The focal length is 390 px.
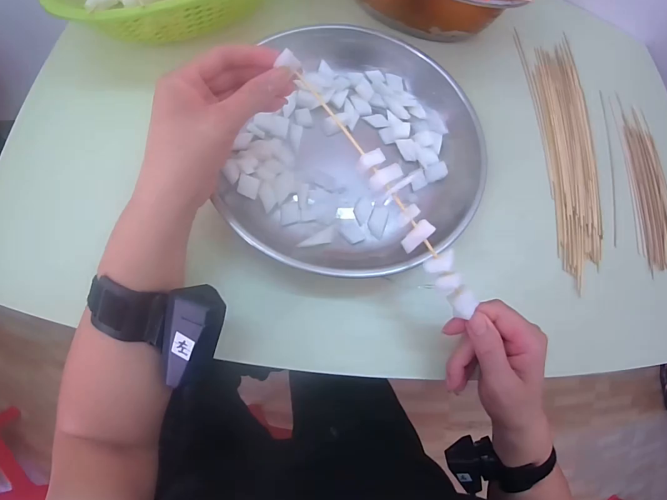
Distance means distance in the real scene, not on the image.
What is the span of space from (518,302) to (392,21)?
32.4 cm

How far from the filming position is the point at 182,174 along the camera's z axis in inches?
8.30

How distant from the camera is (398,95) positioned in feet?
1.168

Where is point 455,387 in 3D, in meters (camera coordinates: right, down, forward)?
(0.094, 0.105, 0.270)

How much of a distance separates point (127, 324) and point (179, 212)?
8.0 centimetres

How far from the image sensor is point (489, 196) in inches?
14.13

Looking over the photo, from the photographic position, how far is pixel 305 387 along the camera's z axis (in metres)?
0.536

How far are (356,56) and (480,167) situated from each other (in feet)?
0.537

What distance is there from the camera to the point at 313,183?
32.8 centimetres

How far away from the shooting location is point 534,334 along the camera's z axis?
0.248 m

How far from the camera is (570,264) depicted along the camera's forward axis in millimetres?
344

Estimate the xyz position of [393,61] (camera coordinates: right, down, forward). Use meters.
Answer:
(0.063, -0.187, 0.349)

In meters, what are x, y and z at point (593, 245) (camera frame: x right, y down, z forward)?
(0.288, -0.001, 0.354)

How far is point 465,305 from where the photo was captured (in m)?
0.248

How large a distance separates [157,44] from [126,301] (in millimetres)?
268

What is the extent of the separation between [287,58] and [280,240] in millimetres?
142

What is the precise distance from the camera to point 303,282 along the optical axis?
30.5cm
